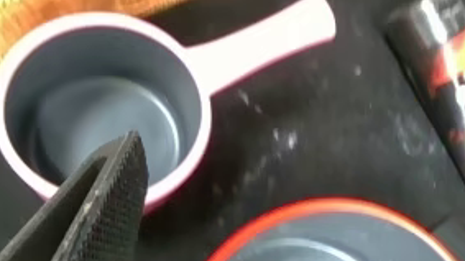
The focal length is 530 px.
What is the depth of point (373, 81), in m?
0.338
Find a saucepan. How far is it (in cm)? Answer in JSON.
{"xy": [99, 79], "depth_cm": 27.8}
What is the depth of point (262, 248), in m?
0.279
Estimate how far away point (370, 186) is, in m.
0.314
